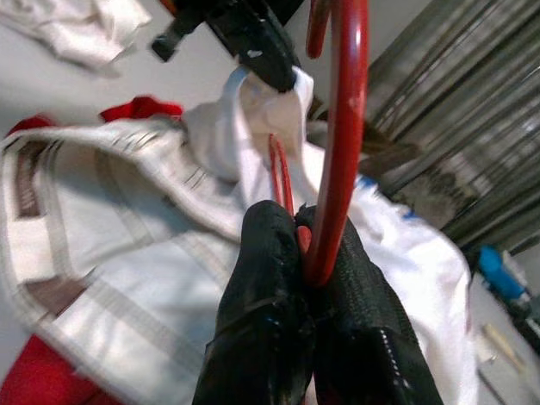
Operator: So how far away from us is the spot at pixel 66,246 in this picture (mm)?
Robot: Estimated at 225 mm.
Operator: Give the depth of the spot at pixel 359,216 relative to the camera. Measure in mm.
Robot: It's about 296 mm away.
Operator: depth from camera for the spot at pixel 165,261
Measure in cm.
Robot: Roughly 20.7 cm.
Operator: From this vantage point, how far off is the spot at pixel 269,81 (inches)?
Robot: The spot at pixel 269,81 sits about 9.6 in away.
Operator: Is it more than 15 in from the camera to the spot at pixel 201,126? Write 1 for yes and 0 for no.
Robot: 0
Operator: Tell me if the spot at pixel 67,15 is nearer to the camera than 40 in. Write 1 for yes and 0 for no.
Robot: 1
